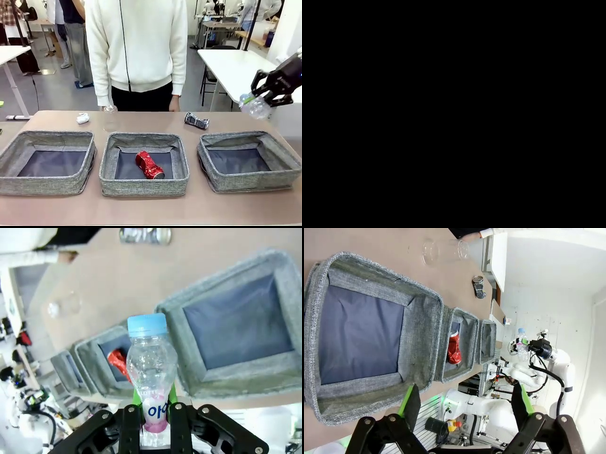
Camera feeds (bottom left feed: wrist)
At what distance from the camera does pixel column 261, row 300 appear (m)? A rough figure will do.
0.27m

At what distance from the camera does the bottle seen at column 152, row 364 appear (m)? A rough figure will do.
0.11m

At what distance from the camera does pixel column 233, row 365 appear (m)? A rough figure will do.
0.35m

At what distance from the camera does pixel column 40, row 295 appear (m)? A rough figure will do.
2.75m

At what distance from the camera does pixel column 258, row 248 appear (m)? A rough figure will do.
0.24m

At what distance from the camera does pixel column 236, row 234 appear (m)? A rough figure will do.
0.25m

